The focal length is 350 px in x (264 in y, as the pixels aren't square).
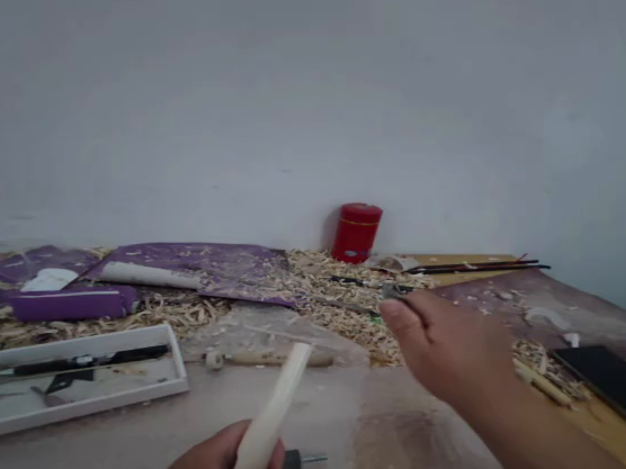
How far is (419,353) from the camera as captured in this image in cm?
20.8

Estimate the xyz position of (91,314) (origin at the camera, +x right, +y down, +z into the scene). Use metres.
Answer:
(-0.237, 0.113, 0.362)

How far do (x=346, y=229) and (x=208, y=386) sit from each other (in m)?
0.393

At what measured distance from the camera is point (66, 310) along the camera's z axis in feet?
1.173

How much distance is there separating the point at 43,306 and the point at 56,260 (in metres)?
0.208

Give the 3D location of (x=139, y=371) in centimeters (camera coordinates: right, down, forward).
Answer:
(-16.4, 16.9, 30.3)

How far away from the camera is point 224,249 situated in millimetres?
598

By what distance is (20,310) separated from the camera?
1.147ft

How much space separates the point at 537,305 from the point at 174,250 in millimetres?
576

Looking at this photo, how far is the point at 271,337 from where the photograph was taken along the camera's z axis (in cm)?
37.6

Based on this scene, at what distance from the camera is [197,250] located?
1.913 ft

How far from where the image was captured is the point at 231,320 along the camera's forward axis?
39.6cm

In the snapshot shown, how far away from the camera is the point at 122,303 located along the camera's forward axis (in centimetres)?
36.7

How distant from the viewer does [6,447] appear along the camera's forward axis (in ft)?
0.727

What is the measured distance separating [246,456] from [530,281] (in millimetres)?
601

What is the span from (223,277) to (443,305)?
0.334 metres

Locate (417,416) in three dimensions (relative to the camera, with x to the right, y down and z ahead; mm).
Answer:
(93, 211, 272)
